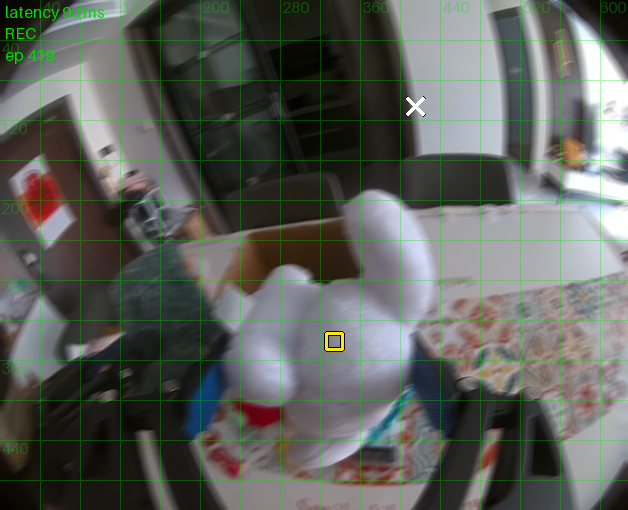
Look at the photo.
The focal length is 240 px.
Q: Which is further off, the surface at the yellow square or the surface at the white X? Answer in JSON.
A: {"result": "surface at the white X"}
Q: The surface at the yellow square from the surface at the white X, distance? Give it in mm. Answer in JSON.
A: {"result_mm": 1373}
